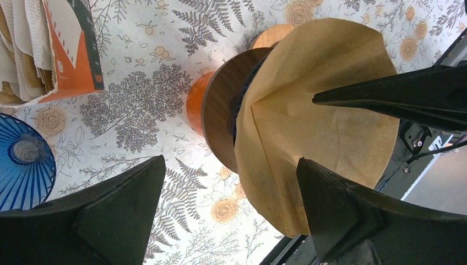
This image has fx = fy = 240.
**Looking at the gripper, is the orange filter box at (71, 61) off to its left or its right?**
Left

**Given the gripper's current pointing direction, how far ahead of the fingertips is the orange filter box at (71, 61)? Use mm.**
Approximately 74 mm

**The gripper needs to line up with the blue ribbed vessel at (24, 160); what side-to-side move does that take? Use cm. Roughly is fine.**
22 cm to the left

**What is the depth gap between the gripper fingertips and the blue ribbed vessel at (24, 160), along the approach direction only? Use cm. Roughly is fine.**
Approximately 6 cm

